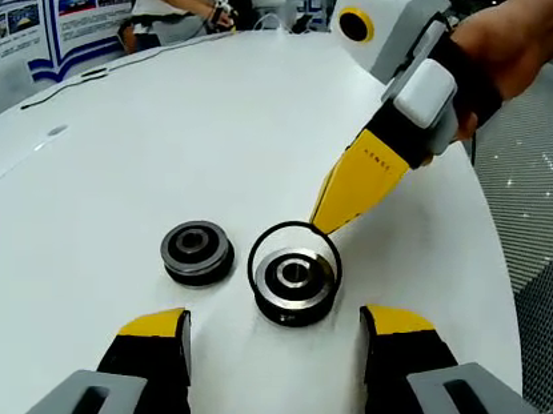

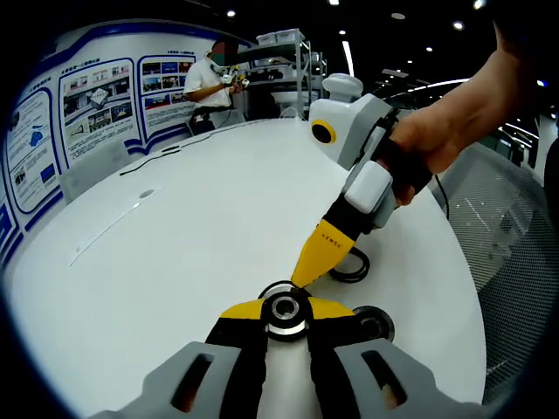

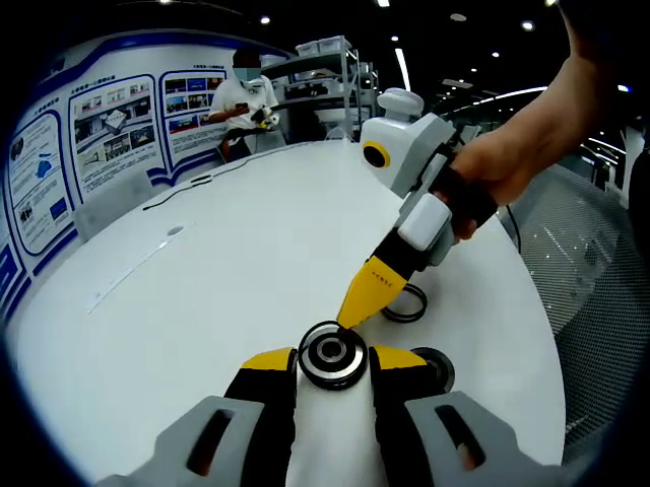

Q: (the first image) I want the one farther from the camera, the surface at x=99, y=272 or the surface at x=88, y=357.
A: The surface at x=99, y=272
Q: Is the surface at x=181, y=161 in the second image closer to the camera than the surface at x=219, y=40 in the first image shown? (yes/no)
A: Yes
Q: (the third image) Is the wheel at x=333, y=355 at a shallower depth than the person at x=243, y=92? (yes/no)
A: Yes
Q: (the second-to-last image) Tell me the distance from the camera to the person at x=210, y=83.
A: Approx. 1116 mm
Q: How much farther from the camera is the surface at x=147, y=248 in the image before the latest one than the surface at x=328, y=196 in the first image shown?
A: 75 mm
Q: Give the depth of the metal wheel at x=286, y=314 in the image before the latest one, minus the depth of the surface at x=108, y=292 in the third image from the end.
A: -33 mm
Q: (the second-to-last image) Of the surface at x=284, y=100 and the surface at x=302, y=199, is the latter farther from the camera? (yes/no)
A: No
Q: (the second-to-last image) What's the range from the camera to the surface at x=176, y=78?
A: Approx. 1619 mm
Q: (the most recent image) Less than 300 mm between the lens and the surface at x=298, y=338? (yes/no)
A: Yes
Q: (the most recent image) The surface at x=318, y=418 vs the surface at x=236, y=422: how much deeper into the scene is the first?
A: Approx. 60 mm
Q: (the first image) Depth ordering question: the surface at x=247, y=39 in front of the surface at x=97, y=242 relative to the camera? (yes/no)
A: No
